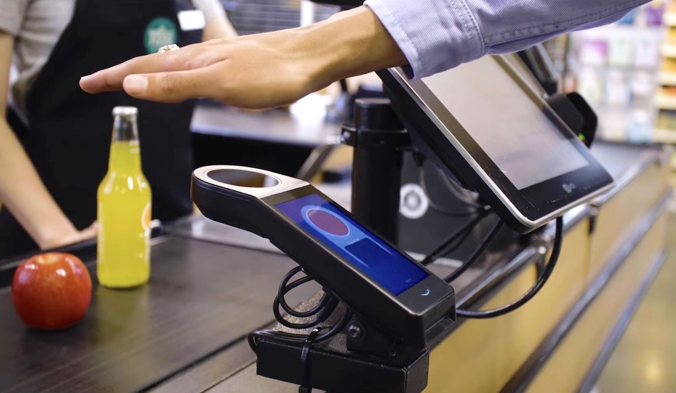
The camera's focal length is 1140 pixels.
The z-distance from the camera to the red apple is 127.7 cm.
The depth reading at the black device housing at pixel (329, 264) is 96.5 cm.
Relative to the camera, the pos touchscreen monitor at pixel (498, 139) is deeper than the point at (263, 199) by 22.4 cm.
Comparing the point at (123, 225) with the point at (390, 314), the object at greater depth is the point at (123, 225).
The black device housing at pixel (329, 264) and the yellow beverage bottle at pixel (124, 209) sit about 52.8 cm from each other.
